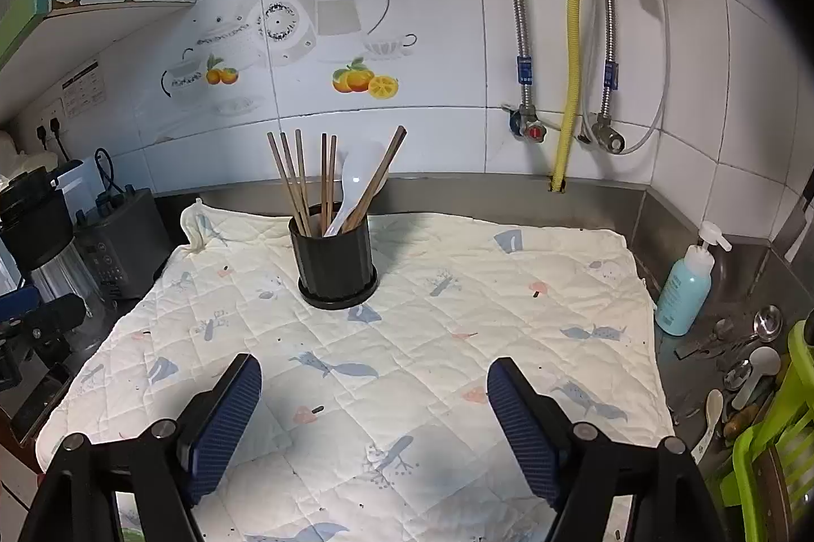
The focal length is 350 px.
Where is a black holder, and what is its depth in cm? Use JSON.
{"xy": [337, 274], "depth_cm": 43.1}
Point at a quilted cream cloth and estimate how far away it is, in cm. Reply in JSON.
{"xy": [375, 483], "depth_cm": 25.8}
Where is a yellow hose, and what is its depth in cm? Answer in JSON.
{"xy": [563, 157], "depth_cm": 46.5}
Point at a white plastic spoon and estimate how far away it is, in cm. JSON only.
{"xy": [359, 165], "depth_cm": 45.1}
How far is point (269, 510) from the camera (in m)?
0.237
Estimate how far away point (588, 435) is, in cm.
6.3
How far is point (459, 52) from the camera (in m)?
0.420
